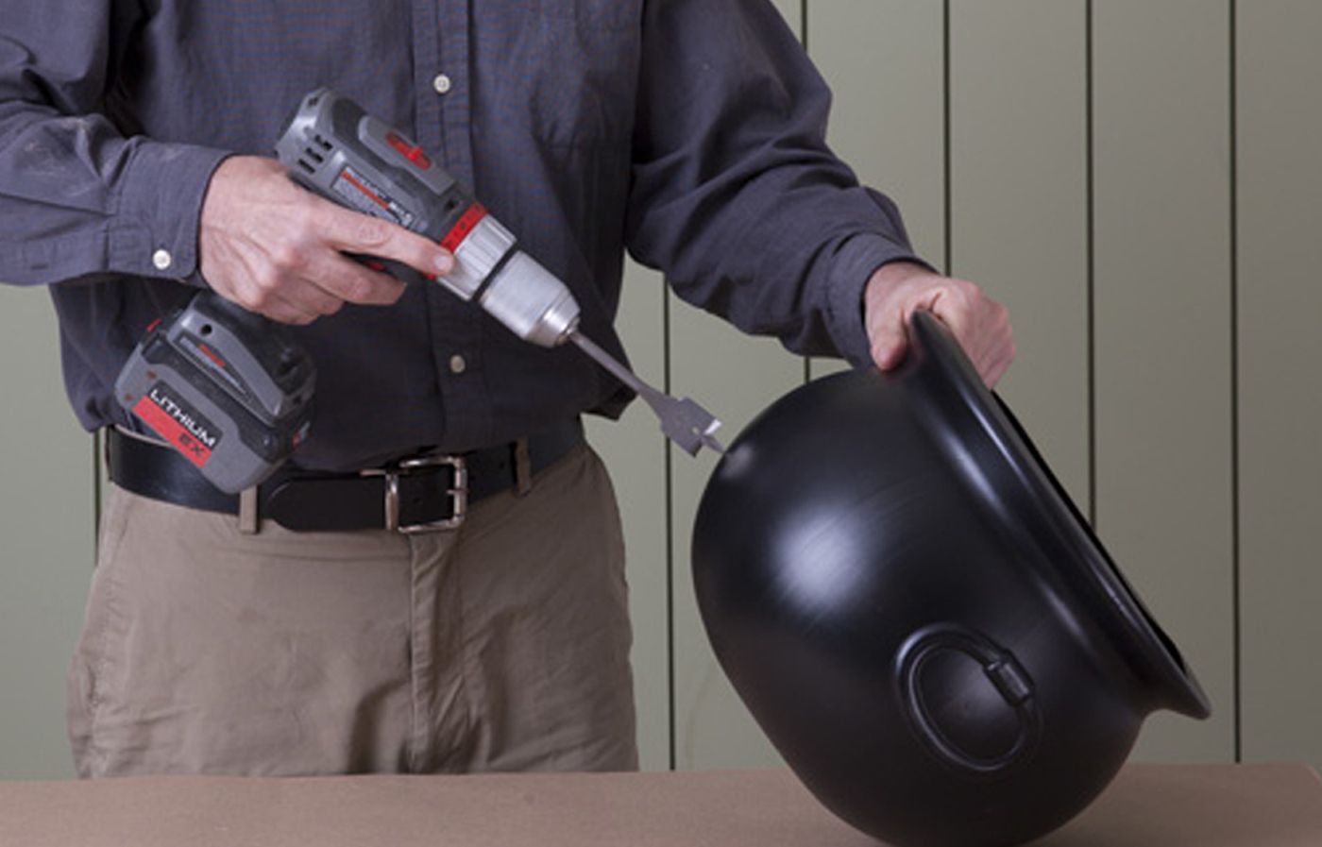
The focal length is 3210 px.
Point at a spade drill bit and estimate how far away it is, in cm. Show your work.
Position in the image: (664, 404)
Endpoints: (570, 333), (723, 452)
Size in the image = √((723 - 570)² + (452 - 333)²) = 194 px
Real size ≈ 11.4 cm
Distance from the camera = focal length · real size / size in the image = 3210 · 11.4 / 194 = 188.6 cm
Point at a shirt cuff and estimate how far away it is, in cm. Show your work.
Position in the image: (161, 209)
Endpoints: (139, 275), (182, 144)
Size in the image = √((182 - 139)² + (275 - 144)²) = 138 px
Real size ≈ 8.2 cm
Distance from the camera = focal length · real size / size in the image = 3210 · 8.2 / 138 = 190.7 cm
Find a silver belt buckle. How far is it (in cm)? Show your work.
Position in the image: (419, 465)
Endpoints: (364, 475), (466, 490)
Size in the image = √((466 - 364)² + (490 - 475)²) = 103 px
Real size ≈ 6.9 cm
Distance from the camera = focal length · real size / size in the image = 3210 · 6.9 / 103 = 215.0 cm
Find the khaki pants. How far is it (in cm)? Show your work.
Position in the image: (359, 641)
Endpoints: (73, 661), (628, 625)
Size in the image = √((628 - 73)² + (661 - 625)²) = 556 px
Real size ≈ 37.0 cm
Distance from the camera = focal length · real size / size in the image = 3210 · 37.0 / 556 = 213.6 cm
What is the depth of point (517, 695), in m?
2.179
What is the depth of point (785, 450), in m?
1.719
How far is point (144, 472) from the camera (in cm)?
213.6
